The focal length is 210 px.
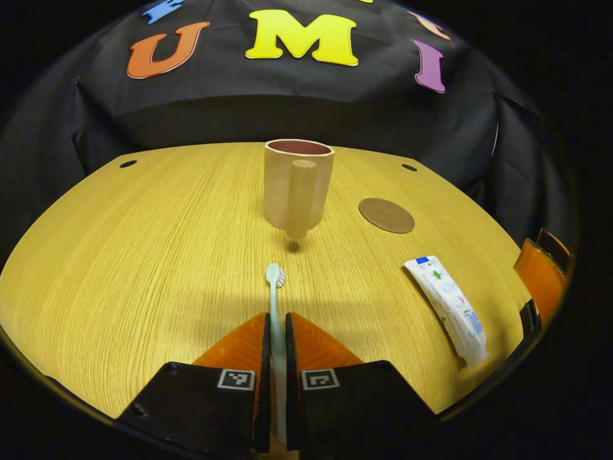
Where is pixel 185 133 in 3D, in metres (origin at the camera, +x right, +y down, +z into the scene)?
(-0.348, -0.334, 0.467)

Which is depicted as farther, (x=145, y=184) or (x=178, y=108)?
(x=178, y=108)

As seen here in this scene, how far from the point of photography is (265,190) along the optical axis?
0.211m

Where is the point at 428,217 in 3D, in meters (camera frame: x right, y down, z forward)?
(0.204, -0.024, 0.298)

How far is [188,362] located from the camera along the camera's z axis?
9.7cm

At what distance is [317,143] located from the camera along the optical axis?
204 millimetres

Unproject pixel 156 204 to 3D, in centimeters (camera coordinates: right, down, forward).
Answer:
(-21.3, -4.4, 23.4)

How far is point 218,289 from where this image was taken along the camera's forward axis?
15.4 cm

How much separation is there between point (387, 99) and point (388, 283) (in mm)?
623

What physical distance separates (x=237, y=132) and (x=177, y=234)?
1.480 feet

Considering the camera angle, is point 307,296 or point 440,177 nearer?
point 307,296

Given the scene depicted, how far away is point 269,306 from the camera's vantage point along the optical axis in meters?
0.150

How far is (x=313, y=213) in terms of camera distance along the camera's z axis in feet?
0.722

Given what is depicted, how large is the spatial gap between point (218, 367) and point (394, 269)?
188 mm

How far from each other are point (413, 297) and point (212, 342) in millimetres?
184

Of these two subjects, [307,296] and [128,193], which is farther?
[128,193]

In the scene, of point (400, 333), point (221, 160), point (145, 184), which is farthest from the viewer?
point (221, 160)

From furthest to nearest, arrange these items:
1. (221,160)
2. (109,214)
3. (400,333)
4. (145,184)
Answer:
(221,160)
(145,184)
(109,214)
(400,333)

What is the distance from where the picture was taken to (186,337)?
11.3cm

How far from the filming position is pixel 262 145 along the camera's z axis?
19.57 inches

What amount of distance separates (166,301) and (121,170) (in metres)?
0.462

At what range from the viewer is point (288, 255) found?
0.196m

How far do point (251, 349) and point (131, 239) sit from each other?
204 millimetres
